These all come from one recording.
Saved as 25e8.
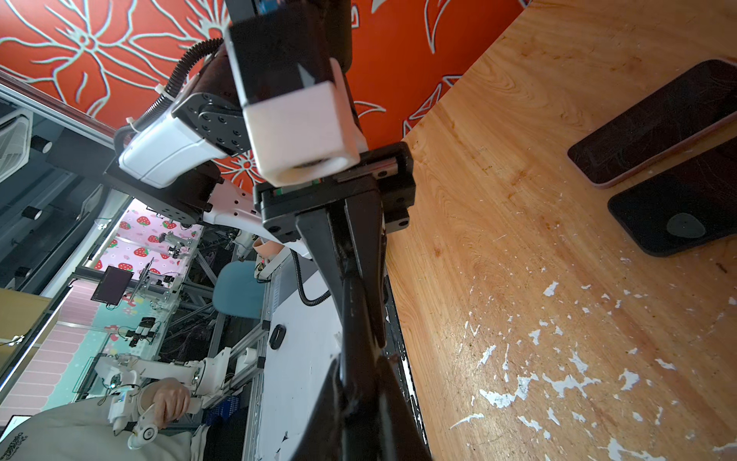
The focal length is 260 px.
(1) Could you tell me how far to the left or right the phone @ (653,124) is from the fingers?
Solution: 33.7 cm right
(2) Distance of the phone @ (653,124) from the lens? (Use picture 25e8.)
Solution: 29.2 cm
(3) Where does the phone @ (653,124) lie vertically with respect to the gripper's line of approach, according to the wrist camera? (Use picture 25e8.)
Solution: 5.0 cm up
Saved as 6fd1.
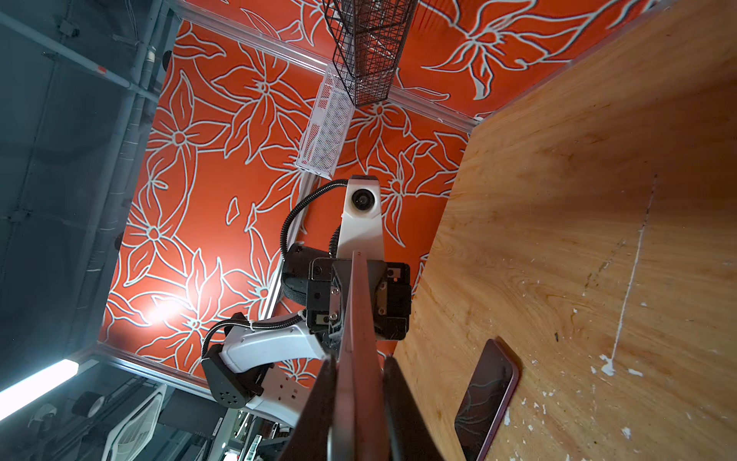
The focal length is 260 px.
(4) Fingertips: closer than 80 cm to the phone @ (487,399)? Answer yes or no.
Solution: yes
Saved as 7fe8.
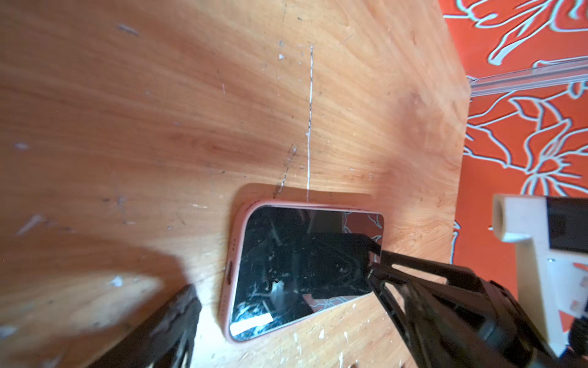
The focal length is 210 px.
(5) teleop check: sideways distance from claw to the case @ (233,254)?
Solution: 3.4 cm left
